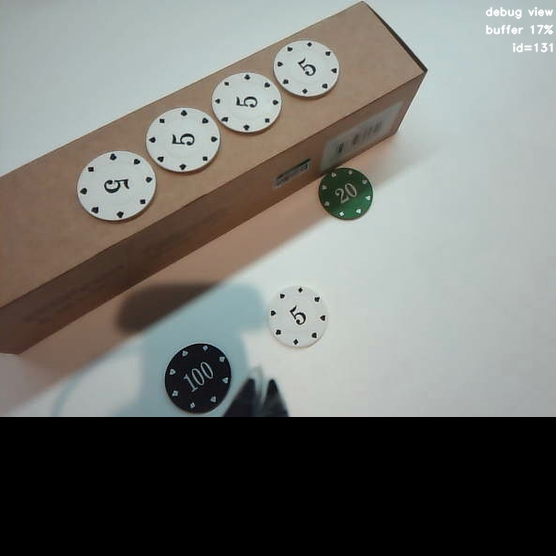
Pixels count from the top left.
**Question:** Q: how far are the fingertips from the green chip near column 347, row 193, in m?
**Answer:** 0.218 meters

